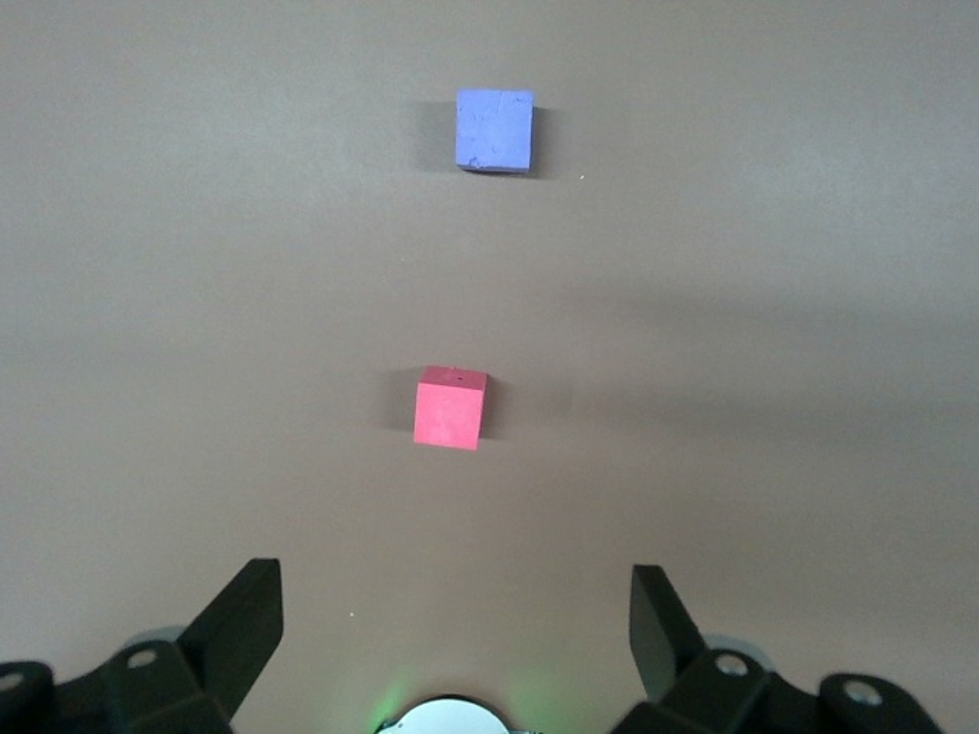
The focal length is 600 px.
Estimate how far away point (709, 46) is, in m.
0.509
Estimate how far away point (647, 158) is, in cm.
53.5
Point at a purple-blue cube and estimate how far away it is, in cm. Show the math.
Position in the image: (494, 118)
Edge pixels: (492, 172), (495, 91)
Apparent span = sqrt((495 - 492)^2 + (172 - 91)^2) = 81 px
True span ≈ 6.2 cm
Depth = focal length * true span / apparent span = 600 * 6.2 / 81 = 45.9 cm
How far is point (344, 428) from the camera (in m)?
0.613
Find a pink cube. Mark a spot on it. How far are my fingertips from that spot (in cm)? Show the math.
Where the fingertips would meet: at (457, 597), depth ≈ 16.4 cm
Pink cube: at (450, 393), depth ≈ 54.0 cm
Ahead = object depth - fingertip depth = 54.0 - 16.4 = 37.6 cm
Right of the fingertips ≈ -2.9 cm
Down from the fingertips ≈ -4.4 cm
Straight-line distance = sqrt(ahead^2 + right^2 + down^2) = sqrt(37.6^2 + (-2.9)^2 + (-4.4)^2) = 38.0 cm
